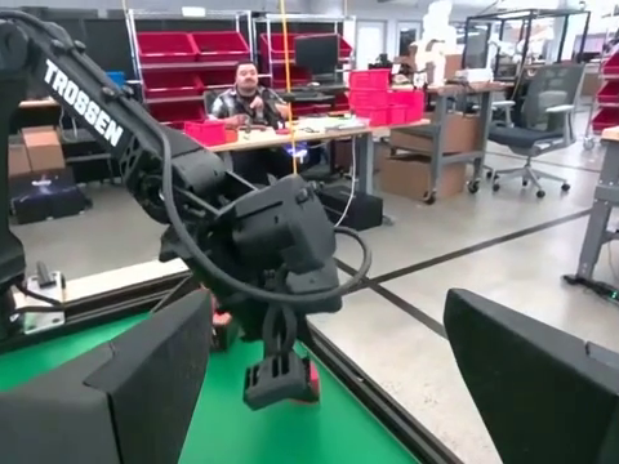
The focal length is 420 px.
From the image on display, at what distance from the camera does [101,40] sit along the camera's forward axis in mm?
3998

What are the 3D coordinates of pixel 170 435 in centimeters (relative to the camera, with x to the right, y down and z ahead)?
(-2.6, 3.8, 7.7)

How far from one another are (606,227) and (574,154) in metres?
3.391

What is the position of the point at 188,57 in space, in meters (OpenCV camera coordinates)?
(-1.245, -1.799, 4.223)

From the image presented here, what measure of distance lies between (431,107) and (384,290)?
6.327 feet

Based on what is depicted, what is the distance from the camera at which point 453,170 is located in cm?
373.6

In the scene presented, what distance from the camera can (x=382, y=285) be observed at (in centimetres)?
238.8

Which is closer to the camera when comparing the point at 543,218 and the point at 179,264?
the point at 179,264

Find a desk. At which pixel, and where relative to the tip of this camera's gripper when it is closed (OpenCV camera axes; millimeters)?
[315,132], offset (29, -666, 2598)

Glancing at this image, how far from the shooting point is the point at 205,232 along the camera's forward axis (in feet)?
1.132

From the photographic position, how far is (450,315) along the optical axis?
0.345ft

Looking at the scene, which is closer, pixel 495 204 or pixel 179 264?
pixel 179 264

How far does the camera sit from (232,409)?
447mm

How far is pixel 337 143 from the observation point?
435.1 centimetres

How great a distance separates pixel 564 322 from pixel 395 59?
7.951ft

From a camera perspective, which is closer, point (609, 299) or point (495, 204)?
point (609, 299)

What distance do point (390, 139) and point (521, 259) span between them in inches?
67.08

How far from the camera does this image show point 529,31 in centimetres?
472.6
